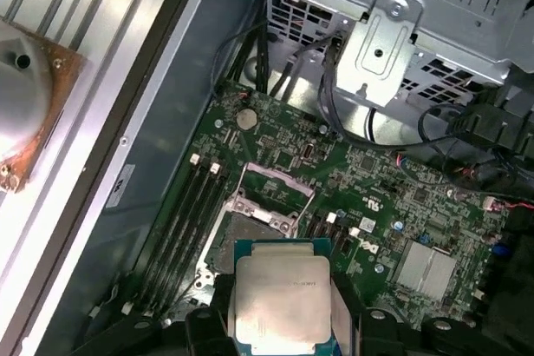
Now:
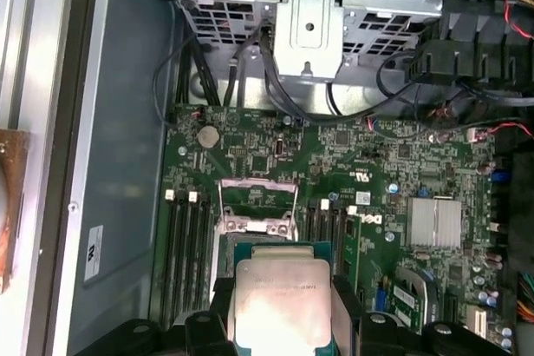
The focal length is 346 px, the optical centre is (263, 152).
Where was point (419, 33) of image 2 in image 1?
[475, 93]
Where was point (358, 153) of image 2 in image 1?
[377, 182]
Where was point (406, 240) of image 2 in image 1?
[393, 276]
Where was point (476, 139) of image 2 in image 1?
[491, 208]
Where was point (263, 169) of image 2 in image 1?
[285, 166]
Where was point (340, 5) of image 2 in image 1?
[413, 43]
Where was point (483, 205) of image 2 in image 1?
[475, 271]
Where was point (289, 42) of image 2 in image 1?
[355, 60]
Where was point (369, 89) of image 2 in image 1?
[408, 128]
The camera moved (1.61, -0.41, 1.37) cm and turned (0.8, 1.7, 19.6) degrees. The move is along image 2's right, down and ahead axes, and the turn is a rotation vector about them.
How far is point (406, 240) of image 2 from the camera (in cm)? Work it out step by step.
Same point in image 1: (393, 276)
Lens distortion: small
With the camera's turn undone = (393, 276) rotated by (-0.8, -1.7, -19.6) degrees = (417, 231)
Disparity in x = 417 − 406 = 11 px
Pixels from centre = 417 − 263 = 154 px
Depth = (focal length × move right − pixels from centre × move ahead) ÷ disparity = (346 × 1.61 − 154 × 1.37) ÷ 11 = (557.06 − 210.98) ÷ 11 = 346.08 ÷ 11 = 31.5 cm
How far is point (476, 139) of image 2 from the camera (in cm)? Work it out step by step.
Same point in image 1: (491, 208)
Lens distortion: small
With the camera's turn undone = (491, 208) rotated by (-0.8, -1.7, -19.6) degrees = (483, 135)
Disparity in x = 483 − 476 = 7 px, too small to triangulate
Depth by eye ≈ 31.2 cm
